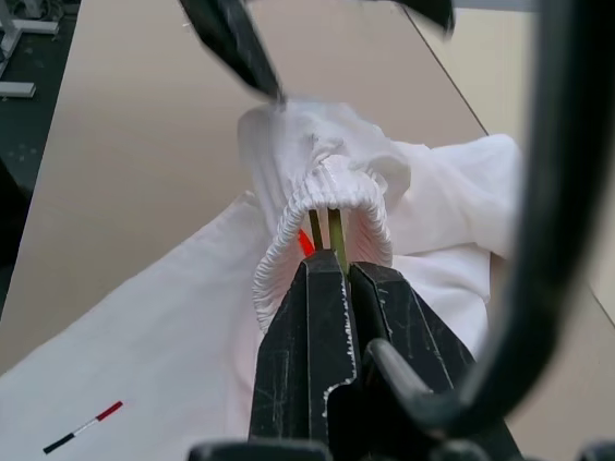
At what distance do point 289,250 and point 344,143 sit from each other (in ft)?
0.13

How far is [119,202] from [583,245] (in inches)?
11.71

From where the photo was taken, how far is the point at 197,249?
0.28 m

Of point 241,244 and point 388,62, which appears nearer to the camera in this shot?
point 241,244

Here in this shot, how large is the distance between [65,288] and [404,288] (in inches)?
9.70

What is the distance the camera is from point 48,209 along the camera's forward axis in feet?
0.95

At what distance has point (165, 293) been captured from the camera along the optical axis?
0.27 m

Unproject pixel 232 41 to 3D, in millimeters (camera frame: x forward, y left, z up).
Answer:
(160, 27, 69)

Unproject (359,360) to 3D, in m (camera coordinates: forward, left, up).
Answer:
(0.064, -0.008, -0.020)

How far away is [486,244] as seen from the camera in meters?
0.27

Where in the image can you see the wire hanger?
(334, 233)

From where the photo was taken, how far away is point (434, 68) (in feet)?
1.52

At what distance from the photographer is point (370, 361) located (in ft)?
0.21

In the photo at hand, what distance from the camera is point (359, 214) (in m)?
0.12

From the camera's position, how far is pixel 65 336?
0.24 metres

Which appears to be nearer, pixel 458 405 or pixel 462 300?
pixel 458 405

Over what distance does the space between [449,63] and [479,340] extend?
34.9 centimetres

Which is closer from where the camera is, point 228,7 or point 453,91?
point 228,7
